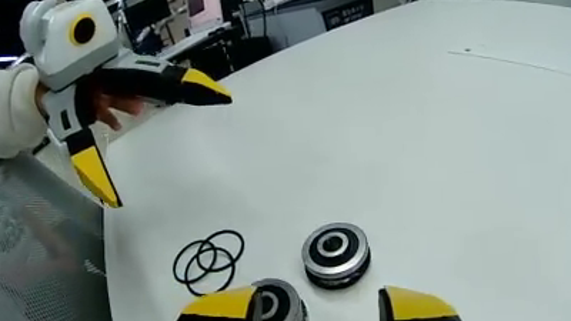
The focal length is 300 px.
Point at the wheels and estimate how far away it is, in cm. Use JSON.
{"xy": [337, 256], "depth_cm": 17.1}
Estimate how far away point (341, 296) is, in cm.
16.7
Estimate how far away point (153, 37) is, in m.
3.25
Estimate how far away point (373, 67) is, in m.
0.48
